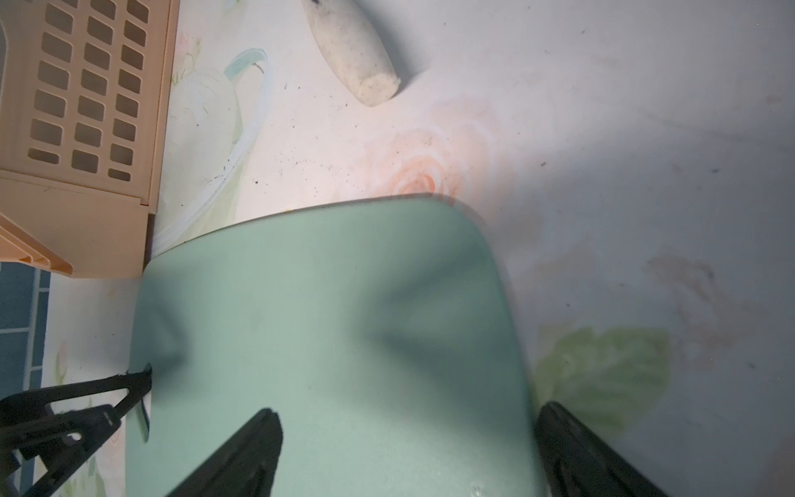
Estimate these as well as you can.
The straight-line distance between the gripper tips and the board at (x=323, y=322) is 6.8cm.
